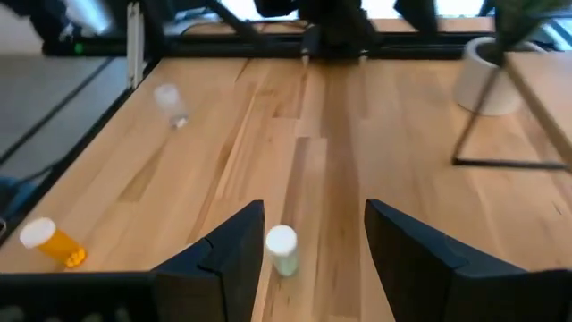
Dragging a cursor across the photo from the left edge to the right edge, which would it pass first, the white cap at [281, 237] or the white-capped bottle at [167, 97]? The white-capped bottle.
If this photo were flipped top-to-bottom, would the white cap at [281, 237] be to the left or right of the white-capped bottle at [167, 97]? Right.
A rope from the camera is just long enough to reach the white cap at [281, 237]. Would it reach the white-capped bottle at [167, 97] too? No.
